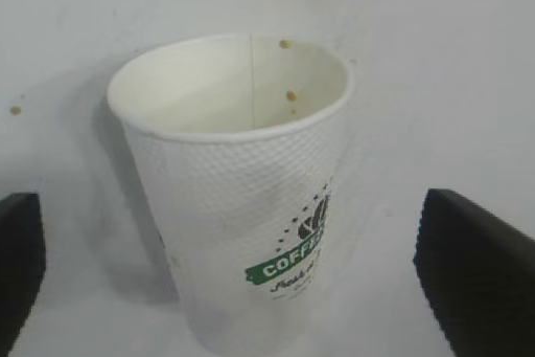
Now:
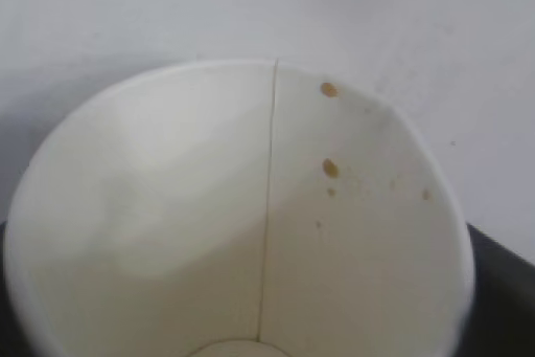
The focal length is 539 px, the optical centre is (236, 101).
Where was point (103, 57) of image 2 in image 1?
[128, 31]
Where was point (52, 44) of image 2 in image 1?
[89, 22]
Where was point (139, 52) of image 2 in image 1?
[154, 26]
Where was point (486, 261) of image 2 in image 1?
on the gripper
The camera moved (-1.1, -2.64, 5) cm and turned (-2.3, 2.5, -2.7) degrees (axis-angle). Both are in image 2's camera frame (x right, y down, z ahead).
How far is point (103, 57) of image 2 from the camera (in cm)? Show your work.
In image 1: (128, 31)
Lens distortion: small
Corrected for the turn = (128, 31) rotated by (2.3, -2.5, 2.7) degrees = (107, 2)
Disparity in y = 2 − 57 = -55 px
Pixels from centre = 2 − 101 = -99 px
Depth = (focal length × move down − pixels from centre × move ahead) ÷ disparity = (539 × (-2.64) − (-99) × 5) ÷ (-55) = (-1422.96 − (-495)) ÷ (-55) = -927.96 ÷ (-55) = 16.9 cm
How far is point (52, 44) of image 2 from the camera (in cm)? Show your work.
In image 1: (89, 22)
Lens distortion: small
Corrected for the turn = (89, 22) rotated by (2.3, -2.5, 2.7) degrees = (67, -9)
Disparity in y = -9 − 44 = -53 px
Pixels from centre = -9 − 101 = -110 px
Depth = (focal length × move down − pixels from centre × move ahead) ÷ disparity = (539 × (-2.64) − (-110) × 5) ÷ (-53) = (-1422.96 − (-550)) ÷ (-53) = -872.96 ÷ (-53) = 16.5 cm
